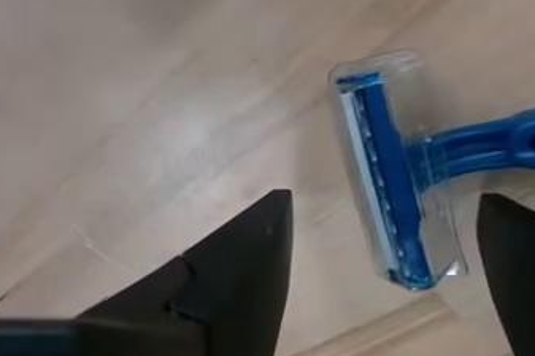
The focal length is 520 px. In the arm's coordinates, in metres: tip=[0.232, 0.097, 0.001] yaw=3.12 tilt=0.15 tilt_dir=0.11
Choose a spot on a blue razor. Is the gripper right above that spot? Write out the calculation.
Blue razor: at (527, 153)
Going straight down, the gripper lands at: (387, 222)
Error right in the image ≈ 0.025 m
Error up in the image ≈ 0.021 m
Image right, in the arm's axes = (cos(yaw), sin(yaw)) = (cos(3.12), sin(3.12)) = (-1.000, 0.022)
Image up, in the arm's axes = (-sin(yaw), cos(yaw)) = (-0.022, -1.000)
Move = error right × image right + error up × image up = 0.025 × (-1.000, 0.022) + 0.021 × (-0.022, -1.000) = (-0.025, -0.020) m
Target = tip + move = (0.232, 0.097) + (-0.025, -0.020) = (0.207, 0.077) m
Distance to move = √((-0.025)² + (-0.020)²) = 0.032 m
Lined up (within 0.02 m)? 0.032 ≥ 0.02, so no
